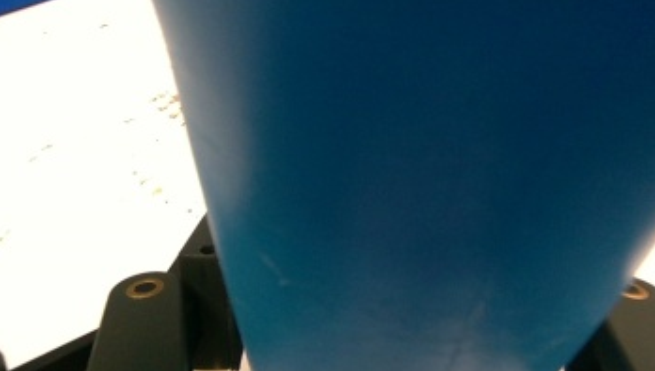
Looking through the camera, the surface at [181, 176] is about 21 centimetres away.
Relative to the camera, the surface at [130, 264] sits at a depth of 17 centimetres.
In this image, the surface at [121, 189] is behind the surface at [12, 324] by roughly 5 centimetres.
Of the surface at [149, 296] and the surface at [377, 61], the shallower in depth is the surface at [377, 61].
Measured from the camera, the surface at [352, 249] is 5 centimetres away.
As the crow flies, the surface at [149, 296] to the surface at [130, 264] is 11 centimetres.
